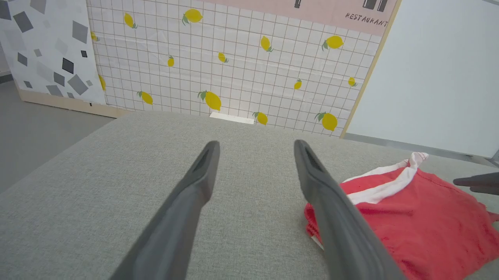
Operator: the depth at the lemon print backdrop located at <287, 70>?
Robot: 0.846 metres.
